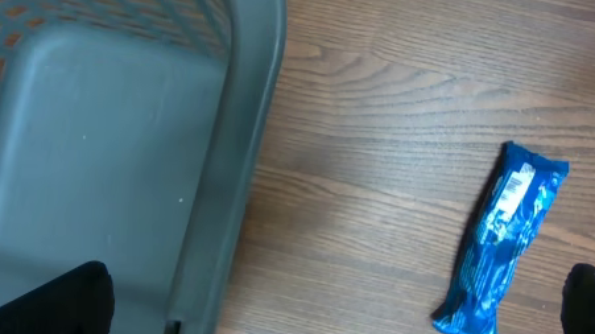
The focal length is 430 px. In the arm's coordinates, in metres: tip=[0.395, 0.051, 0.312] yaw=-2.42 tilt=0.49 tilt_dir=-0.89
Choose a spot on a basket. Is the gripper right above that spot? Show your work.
Basket: at (152, 7)
Spot straight below the gripper: (323, 183)
Offset right in the picture ≈ -0.123 m
Offset up in the picture ≈ 0.131 m
Picture right, in the arm's axes = (cos(yaw), sin(yaw)) = (cos(-2.42), sin(-2.42)) = (-0.751, -0.661)
Picture up, in the arm's axes = (-sin(yaw), cos(yaw)) = (0.661, -0.751)
Move = offset right × picture right + offset up × picture up = -0.123 × (-0.751, -0.661) + 0.131 × (0.661, -0.751) = (0.179, -0.017) m
Goal = tip + move = (0.395, 0.051) + (0.179, -0.017) = (0.574, 0.034) m
Distance to move = √(0.179² + (-0.017)²) = 0.180 m
Lined up (within 0.02 m)? 0.180 ≥ 0.02, so no
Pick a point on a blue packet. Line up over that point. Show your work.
Blue packet: at (531, 174)
Spot straight below the gripper: (323, 183)
Offset right in the picture ≈ 0.186 m
Offset up in the picture ≈ 0.010 m
Picture right, in the arm's axes = (cos(yaw), sin(yaw)) = (cos(-2.42), sin(-2.42)) = (-0.751, -0.661)
Picture up, in the arm's axes = (-sin(yaw), cos(yaw)) = (0.661, -0.751)
Move = offset right × picture right + offset up × picture up = 0.186 × (-0.751, -0.661) + 0.010 × (0.661, -0.751) = (-0.133, -0.130) m
Goal = tip + move = (0.395, 0.051) + (-0.133, -0.130) = (0.262, -0.079) m
Distance to move = √((-0.133)² + (-0.130)²) = 0.186 m
Lined up before the move (within 0.02 m)? 0.186 ≥ 0.02, so no
